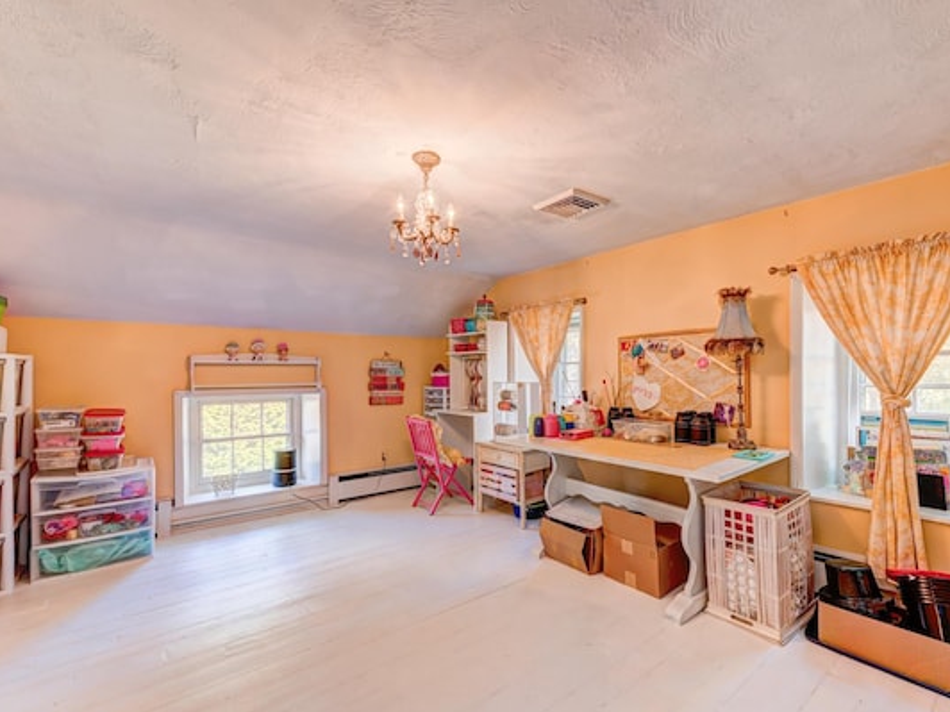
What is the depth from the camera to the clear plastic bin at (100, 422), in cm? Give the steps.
Opposite edges: (81, 420), (124, 420)
Real span across the line of sight ≈ 28.3 cm
Apparent span = 124 - 81 = 43 px
Focal length ≈ 460 px
Distance = focal length × real span / apparent span = 460 × 28.3 / 43 = 302.7 cm
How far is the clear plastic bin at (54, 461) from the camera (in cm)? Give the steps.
Opposite edges: (34, 460), (80, 459)
Real span across the line of sight ≈ 28.6 cm
Apparent span = √((80 - 34)² + (460 - 459)²) = 46 px
Distance = focal length × real span / apparent span = 460 × 28.6 / 46 = 286.0 cm
